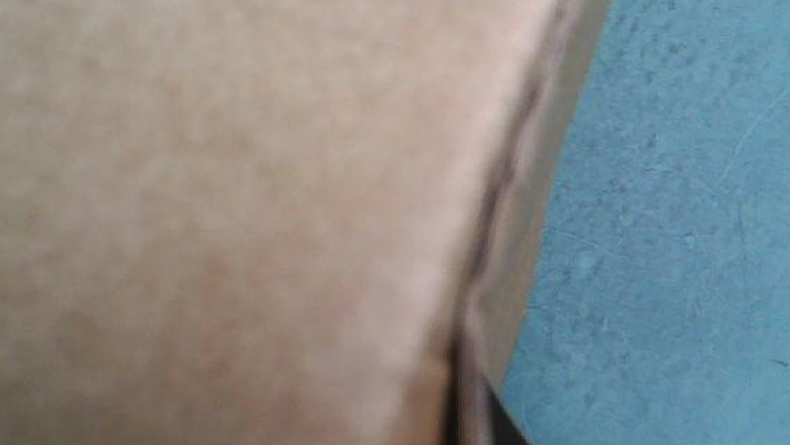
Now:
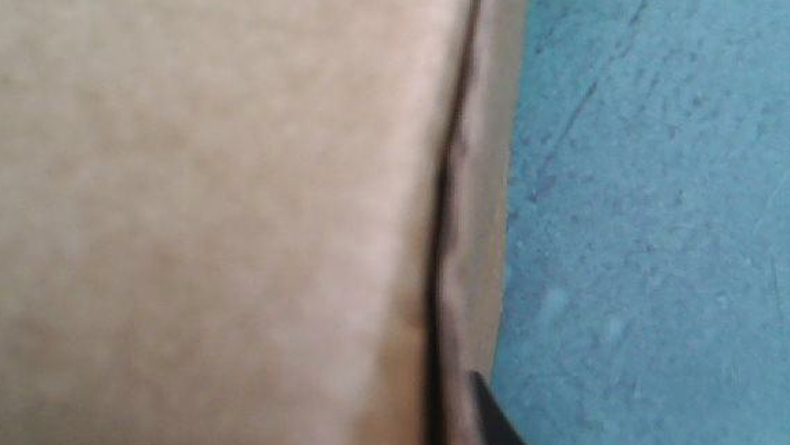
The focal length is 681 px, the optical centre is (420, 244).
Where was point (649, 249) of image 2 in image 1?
[622, 189]
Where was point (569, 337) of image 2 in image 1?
[540, 273]
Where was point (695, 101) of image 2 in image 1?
[672, 48]
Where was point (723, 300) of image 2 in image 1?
[690, 240]
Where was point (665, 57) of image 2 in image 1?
[644, 3]
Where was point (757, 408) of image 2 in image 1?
[719, 344]
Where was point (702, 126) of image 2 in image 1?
[677, 72]
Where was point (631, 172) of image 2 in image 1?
[607, 114]
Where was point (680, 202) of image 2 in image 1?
[653, 145]
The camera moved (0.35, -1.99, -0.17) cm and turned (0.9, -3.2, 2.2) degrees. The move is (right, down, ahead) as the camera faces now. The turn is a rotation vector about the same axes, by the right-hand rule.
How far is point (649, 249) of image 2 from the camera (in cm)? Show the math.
Same point in image 1: (622, 189)
Lens distortion: small
Without the rotation = (622, 189) rotated by (-0.9, 3.2, -2.2) degrees = (662, 190)
Parallax in y = 190 - 249 = -59 px
Pixels from centre = 190 - 244 = -54 px
Depth = (focal length · move down - pixels from centre · move ahead) / parallax = (681 · (-1.99) - (-54) · (-0.17)) / (-59) = (-1355.19 - 9.18) / (-59) = -1364.37 / (-59) = 23.1 cm
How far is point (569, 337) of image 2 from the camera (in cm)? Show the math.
Same point in image 1: (540, 273)
Lens distortion: small
Without the rotation = (540, 273) rotated by (-0.9, 3.2, -2.2) degrees = (581, 279)
Parallax in y = 279 - 337 = -58 px
Pixels from centre = 279 - 244 = 35 px
Depth = (focal length · move down - pixels from centre · move ahead) / parallax = (681 · (-1.99) - 35 · (-0.17)) / (-58) = (-1355.19 - (-5.95)) / (-58) = -1349.24 / (-58) = 23.3 cm
